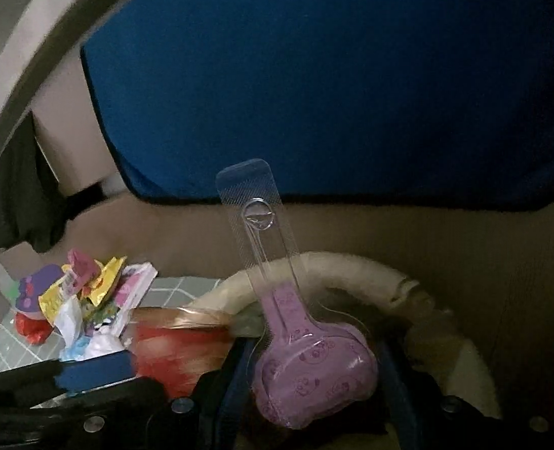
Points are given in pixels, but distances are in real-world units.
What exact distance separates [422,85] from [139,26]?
0.194 metres

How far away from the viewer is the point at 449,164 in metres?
0.168

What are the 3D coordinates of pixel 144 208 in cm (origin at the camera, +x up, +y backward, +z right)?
(1.9, -30.2, -13.7)

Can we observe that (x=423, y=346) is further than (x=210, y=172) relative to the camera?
No

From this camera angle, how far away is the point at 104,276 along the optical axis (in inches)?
12.16

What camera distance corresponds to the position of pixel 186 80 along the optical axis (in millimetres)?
194

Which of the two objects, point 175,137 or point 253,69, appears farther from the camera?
point 175,137

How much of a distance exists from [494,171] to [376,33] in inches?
4.29

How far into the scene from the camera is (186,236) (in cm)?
30.4

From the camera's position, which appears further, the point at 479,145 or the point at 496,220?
the point at 496,220

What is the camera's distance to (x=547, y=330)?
20.7 centimetres

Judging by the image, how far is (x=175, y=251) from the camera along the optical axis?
0.326m

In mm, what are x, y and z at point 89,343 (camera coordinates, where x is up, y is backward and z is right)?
(-110, -256, -192)

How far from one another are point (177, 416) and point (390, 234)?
195 mm

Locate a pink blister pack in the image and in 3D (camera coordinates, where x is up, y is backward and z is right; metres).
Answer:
[312,371], at (-0.050, -0.098, 0.011)

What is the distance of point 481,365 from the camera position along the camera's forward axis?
129mm

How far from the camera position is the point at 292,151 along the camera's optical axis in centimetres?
20.3

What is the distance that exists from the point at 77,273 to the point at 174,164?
8.41 inches
